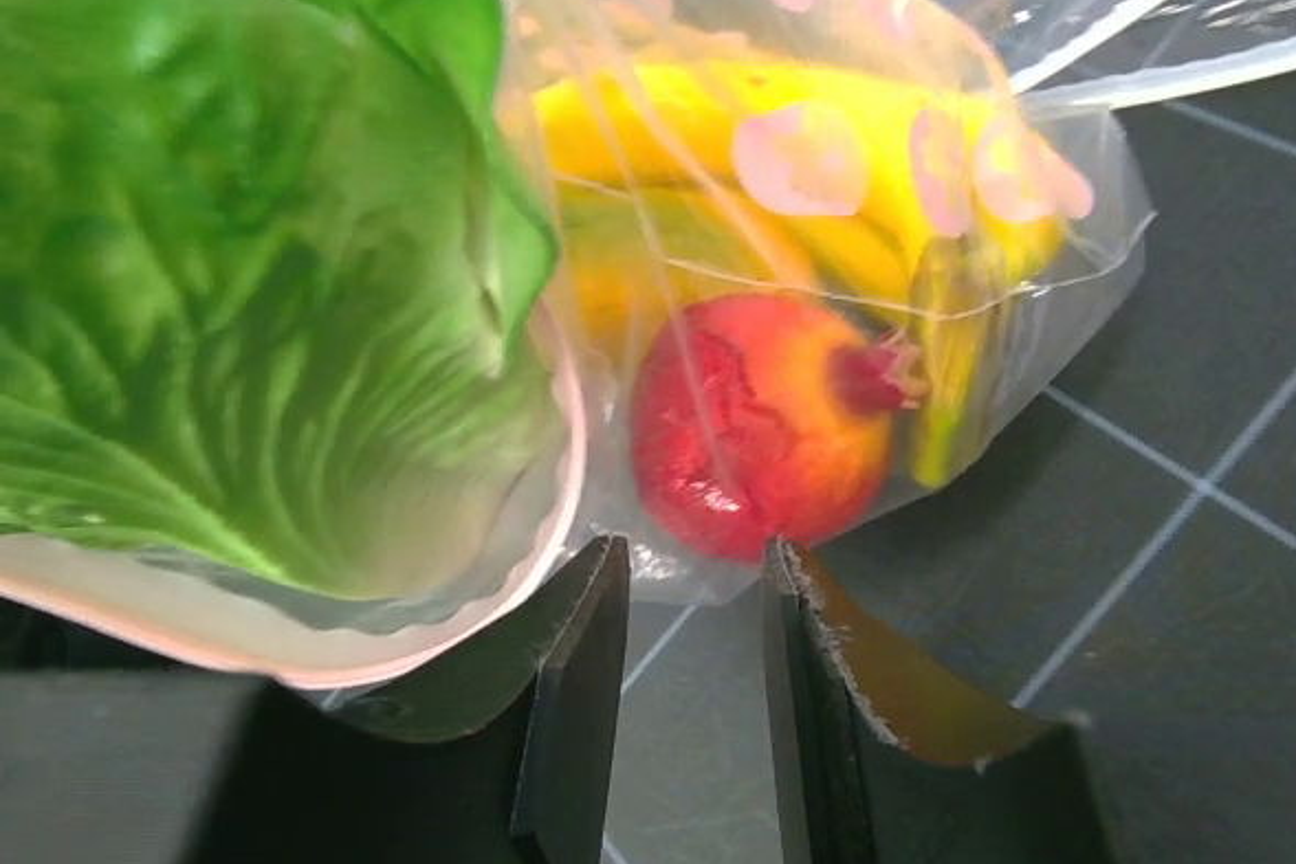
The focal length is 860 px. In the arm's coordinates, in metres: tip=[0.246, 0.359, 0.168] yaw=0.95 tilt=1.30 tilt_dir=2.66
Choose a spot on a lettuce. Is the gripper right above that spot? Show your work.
Lettuce: pixel (276, 242)
Spot straight below the gripper: (897, 681)
Error right in the image ≈ -0.004 m
Error up in the image ≈ 0.011 m
Image right, in the arm's axes = (cos(yaw), sin(yaw)) = (cos(0.95), sin(0.95)) = (0.582, 0.813)
Image up, in the arm's axes = (-sin(yaw), cos(yaw)) = (-0.813, 0.582)
Move = error right × image right + error up × image up = -0.004 × (0.582, 0.813) + 0.011 × (-0.813, 0.582) = (-0.011, 0.003) m
Target = tip + move = (0.246, 0.359) + (-0.011, 0.003) = (0.235, 0.362) m
Length of the move = √((-0.011)² + 0.003²) = 0.011 m
Lined up (within 0.02 m)? 0.011 < 0.02, so yes
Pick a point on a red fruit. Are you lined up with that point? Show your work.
Red fruit: pixel (764, 401)
Spot straight below the gripper: (897, 681)
Error right in the image ≈ 0.005 m (measured parallel to the ground, though from here the point appears left of the landing spot)
Error up in the image ≈ 0.041 m
Image right, in the arm's axes = (cos(yaw), sin(yaw)) = (cos(0.95), sin(0.95)) = (0.582, 0.813)
Image up, in the arm's axes = (-sin(yaw), cos(yaw)) = (-0.813, 0.582)
Move = error right × image right + error up × image up = 0.005 × (0.582, 0.813) + 0.041 × (-0.813, 0.582) = (-0.030, 0.028) m
Target = tip + move = (0.246, 0.359) + (-0.030, 0.028) = (0.216, 0.387) m
Length of the move = √((-0.030)² + 0.028²) = 0.041 m
Lined up (within 0.02 m)? 0.041 ≥ 0.02, so no
